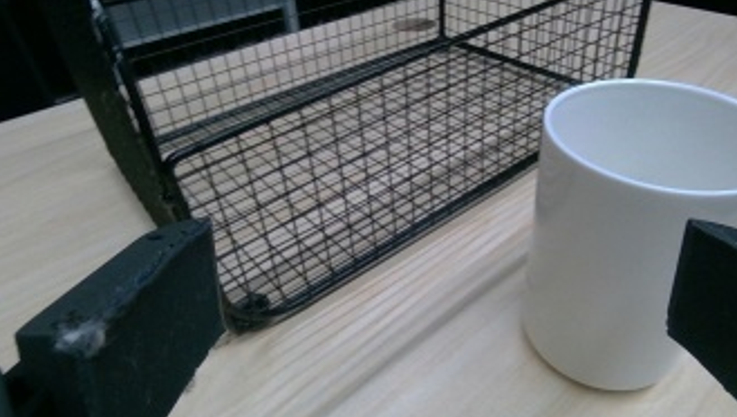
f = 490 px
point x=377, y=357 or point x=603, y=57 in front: point x=377, y=357
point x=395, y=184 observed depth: 29.2 centimetres
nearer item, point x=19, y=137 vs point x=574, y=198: point x=574, y=198
